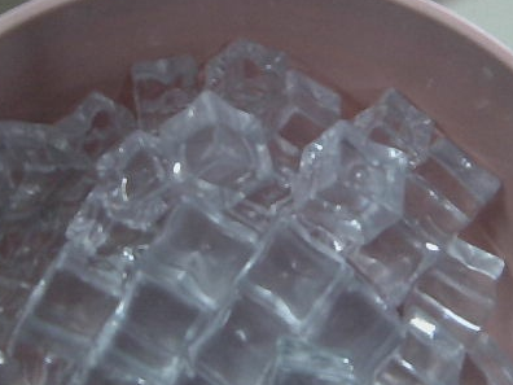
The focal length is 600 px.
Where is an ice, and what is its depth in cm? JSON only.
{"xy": [165, 87], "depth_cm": 17.1}
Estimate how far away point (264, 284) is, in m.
0.160
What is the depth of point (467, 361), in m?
0.175
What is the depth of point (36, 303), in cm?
15.8
